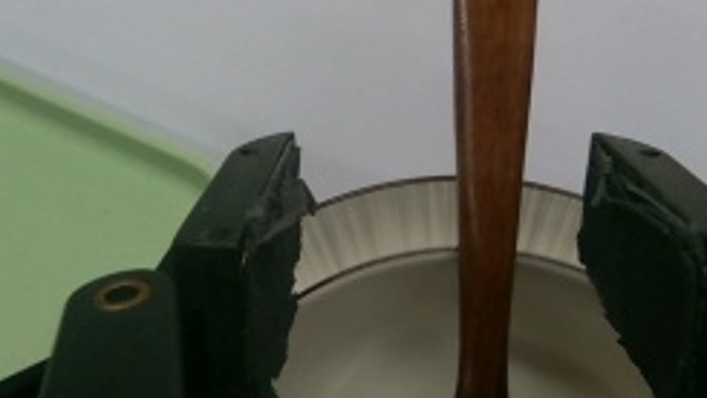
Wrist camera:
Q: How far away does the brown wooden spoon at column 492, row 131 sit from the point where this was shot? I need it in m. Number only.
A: 0.087
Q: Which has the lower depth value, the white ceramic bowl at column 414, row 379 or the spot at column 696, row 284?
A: spot at column 696, row 284
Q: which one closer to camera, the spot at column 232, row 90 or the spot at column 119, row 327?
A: spot at column 119, row 327
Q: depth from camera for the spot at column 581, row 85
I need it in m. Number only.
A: 0.212
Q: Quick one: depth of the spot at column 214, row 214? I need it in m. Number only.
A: 0.077
